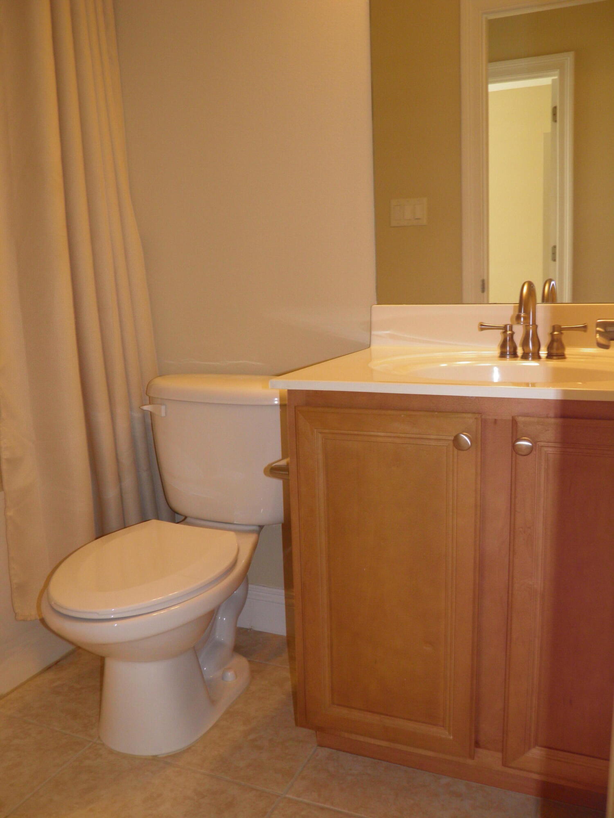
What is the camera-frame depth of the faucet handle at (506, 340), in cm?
149.6
